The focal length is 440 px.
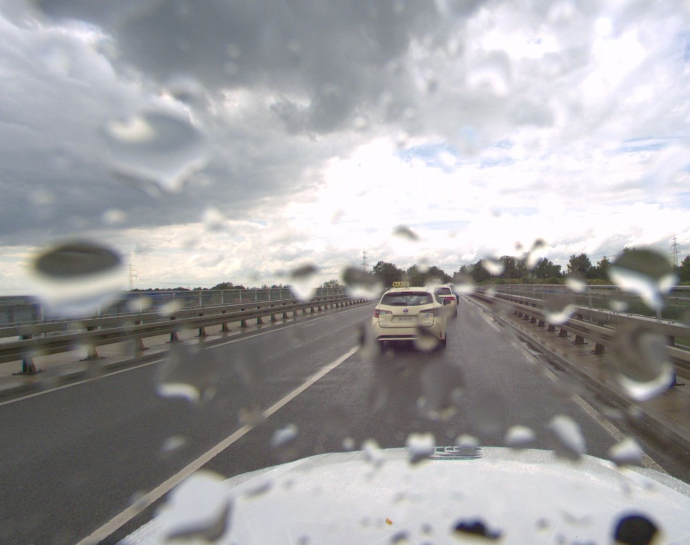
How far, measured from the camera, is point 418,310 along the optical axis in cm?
958

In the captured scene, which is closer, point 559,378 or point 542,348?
point 559,378

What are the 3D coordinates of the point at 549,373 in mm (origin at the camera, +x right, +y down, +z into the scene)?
(3337, 1631, 6608)

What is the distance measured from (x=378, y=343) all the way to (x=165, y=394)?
4.66 m

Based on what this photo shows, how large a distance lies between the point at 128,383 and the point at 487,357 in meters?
6.16

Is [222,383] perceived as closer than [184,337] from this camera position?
Yes

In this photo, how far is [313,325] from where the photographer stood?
17.1m

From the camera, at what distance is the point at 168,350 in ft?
36.8

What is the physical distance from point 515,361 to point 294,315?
15.0 meters

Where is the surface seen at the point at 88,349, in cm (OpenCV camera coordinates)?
(-498, 156, 1018)

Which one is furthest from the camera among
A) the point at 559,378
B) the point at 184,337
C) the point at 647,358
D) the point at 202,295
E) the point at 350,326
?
the point at 202,295

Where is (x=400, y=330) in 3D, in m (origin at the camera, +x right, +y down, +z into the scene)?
(1.27, 1.27, 9.59)

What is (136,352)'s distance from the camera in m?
11.2

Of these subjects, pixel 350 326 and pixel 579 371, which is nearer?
pixel 579 371

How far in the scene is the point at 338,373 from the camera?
774 centimetres

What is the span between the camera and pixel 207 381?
764 centimetres

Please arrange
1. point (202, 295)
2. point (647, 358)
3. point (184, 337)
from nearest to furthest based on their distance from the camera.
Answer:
point (647, 358), point (184, 337), point (202, 295)

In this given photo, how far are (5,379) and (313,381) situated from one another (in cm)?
495

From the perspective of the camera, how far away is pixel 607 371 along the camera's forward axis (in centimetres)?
610

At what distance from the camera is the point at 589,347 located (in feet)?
26.9

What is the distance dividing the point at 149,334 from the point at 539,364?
8797 mm

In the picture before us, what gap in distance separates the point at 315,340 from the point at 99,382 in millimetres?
5383

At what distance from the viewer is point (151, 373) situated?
8.65 metres
